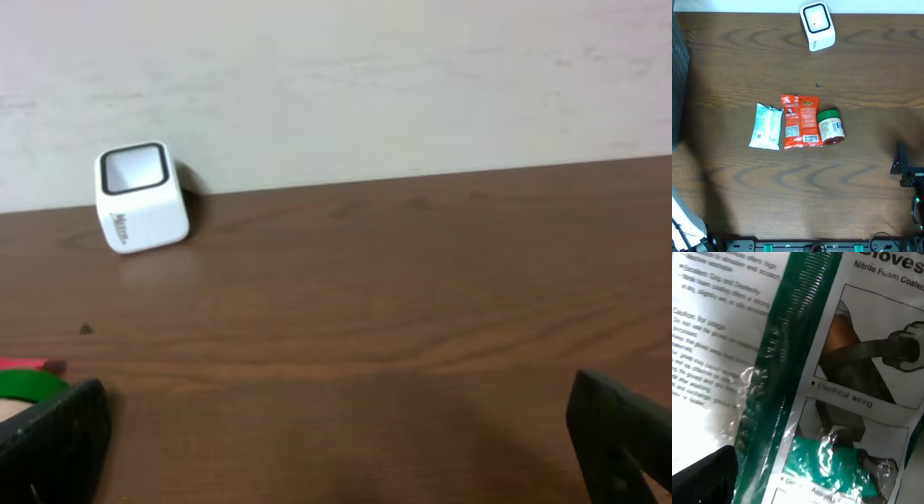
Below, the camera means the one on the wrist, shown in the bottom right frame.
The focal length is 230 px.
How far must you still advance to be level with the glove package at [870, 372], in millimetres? 13 millimetres
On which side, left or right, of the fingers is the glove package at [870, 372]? right
